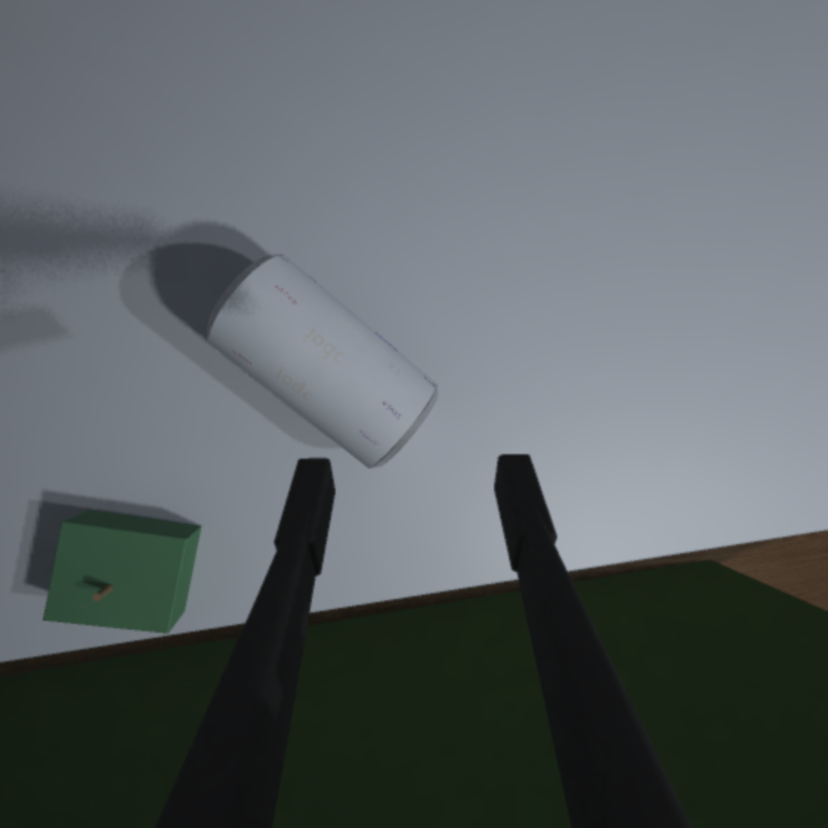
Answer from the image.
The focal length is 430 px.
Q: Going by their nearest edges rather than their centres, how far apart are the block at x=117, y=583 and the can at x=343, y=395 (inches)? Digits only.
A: 3.9
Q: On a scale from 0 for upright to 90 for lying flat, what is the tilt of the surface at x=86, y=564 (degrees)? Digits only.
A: 90
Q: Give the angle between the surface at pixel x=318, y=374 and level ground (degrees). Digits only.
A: 15
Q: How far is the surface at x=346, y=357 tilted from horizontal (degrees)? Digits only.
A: 15
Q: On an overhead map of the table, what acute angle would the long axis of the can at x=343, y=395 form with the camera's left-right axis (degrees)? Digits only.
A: 39
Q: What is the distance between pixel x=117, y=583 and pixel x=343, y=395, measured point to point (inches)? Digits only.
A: 6.8
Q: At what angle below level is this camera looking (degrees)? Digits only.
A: 81
